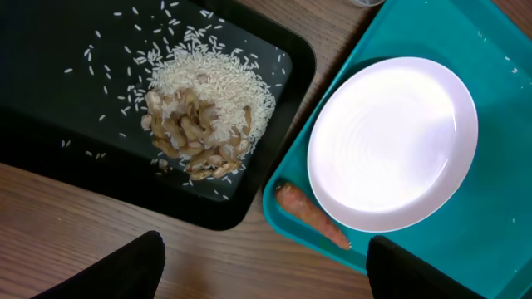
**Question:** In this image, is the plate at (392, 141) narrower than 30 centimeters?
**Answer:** yes

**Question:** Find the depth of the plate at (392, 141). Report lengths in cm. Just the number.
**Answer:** 28.7

